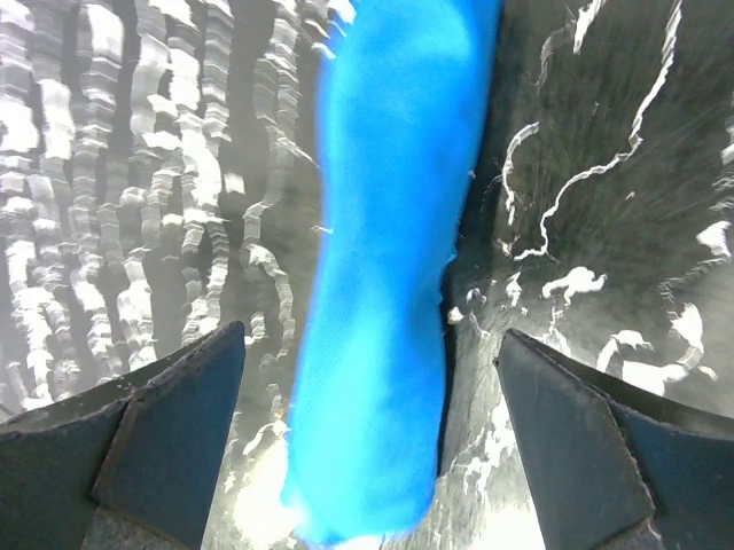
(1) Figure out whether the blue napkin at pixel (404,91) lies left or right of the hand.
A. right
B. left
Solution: A
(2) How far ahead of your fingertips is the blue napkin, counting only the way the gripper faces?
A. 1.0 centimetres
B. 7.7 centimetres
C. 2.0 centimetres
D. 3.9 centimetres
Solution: B
